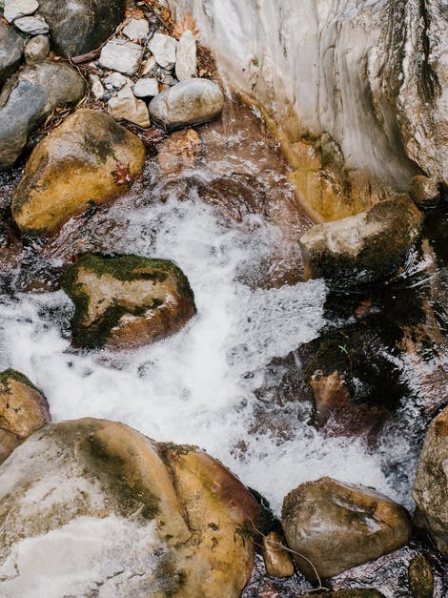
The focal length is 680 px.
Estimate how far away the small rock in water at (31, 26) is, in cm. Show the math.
Edge pixels: (14, 26), (46, 23)
Real size ≈ 32.8 cm
Apparent size = sqrt((46 - 14)^2 + (26 - 23)^2) = 32 px
Depth = focal length * real size / apparent size = 680 * 32.8 / 32 = 697.0 cm
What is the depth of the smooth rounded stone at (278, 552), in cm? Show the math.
Edge pixels: (272, 531), (282, 578)
Real size ≈ 32.4 cm
Apparent size = sqrt((282 - 272)^2 + (578 - 531)^2) = 48 px
Depth = focal length * real size / apparent size = 680 * 32.4 / 48 = 459.0 cm
